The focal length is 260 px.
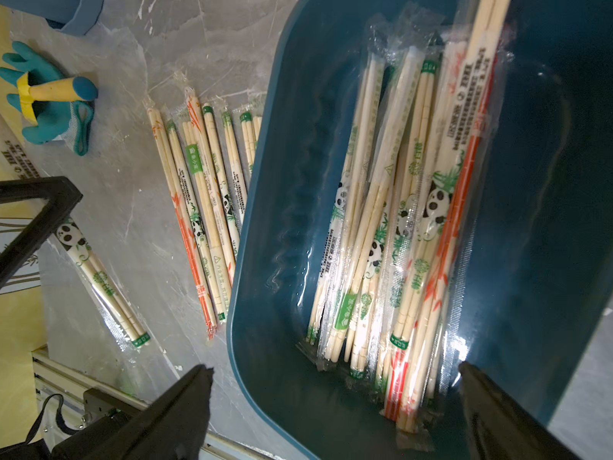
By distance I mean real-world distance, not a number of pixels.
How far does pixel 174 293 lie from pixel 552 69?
365 millimetres

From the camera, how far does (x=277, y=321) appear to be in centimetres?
20.0

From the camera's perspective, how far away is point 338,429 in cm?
16.0

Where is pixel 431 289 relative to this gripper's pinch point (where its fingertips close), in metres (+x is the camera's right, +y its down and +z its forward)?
(0.068, -0.017, 0.056)

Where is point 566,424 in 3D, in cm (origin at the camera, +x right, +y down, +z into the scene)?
(15.2, 10.6, 13.9)

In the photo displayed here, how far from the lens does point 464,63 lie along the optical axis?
0.338 feet

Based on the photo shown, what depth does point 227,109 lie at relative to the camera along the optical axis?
247mm

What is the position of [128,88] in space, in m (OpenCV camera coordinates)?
(-0.207, -0.154, 0.318)

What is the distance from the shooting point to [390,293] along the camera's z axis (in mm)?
166

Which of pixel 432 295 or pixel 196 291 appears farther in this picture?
pixel 196 291

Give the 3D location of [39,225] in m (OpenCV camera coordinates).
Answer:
(-0.152, -0.002, 0.159)

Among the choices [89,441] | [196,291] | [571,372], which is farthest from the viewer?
[89,441]

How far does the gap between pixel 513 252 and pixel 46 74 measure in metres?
0.573

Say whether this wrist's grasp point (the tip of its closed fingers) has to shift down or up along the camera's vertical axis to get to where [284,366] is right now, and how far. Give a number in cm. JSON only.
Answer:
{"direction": "down", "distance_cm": 4.1}

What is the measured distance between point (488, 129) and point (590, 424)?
16.6 cm

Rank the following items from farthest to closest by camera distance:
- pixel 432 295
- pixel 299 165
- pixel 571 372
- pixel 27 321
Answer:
pixel 27 321
pixel 299 165
pixel 432 295
pixel 571 372

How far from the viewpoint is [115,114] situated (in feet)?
1.100

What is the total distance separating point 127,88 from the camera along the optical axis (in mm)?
319

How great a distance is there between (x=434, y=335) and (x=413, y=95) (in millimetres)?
135

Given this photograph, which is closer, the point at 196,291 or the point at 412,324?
the point at 412,324

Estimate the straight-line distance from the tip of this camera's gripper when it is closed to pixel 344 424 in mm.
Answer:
96

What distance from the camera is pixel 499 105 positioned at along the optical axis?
138 mm

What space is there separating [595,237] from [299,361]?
0.181 m

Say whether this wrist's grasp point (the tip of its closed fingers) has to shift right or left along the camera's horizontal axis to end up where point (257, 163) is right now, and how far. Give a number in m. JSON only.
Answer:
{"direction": "left", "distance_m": 0.035}

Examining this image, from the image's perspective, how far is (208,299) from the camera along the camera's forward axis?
27.7cm

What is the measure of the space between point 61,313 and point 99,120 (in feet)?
1.010

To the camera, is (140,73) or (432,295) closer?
(432,295)
